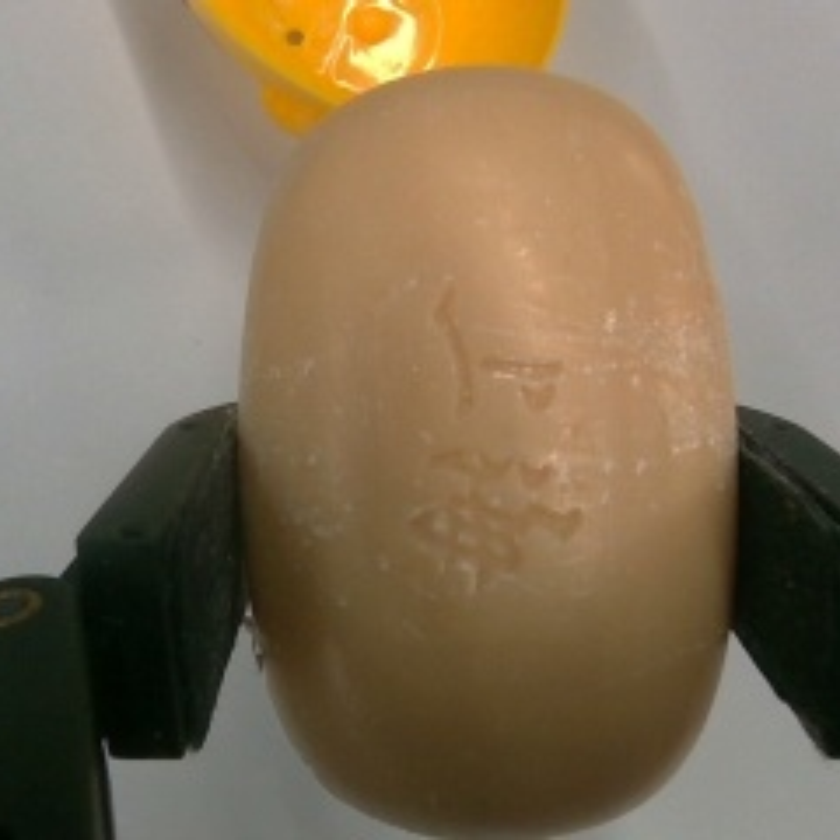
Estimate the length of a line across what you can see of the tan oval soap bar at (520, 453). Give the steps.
Real size ~ 5.4 cm
Edges: (243, 453), (733, 453)
Size in the image = 733 - 243 = 490 px
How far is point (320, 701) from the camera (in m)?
0.08
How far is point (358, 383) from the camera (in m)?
0.08
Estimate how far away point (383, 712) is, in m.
0.08
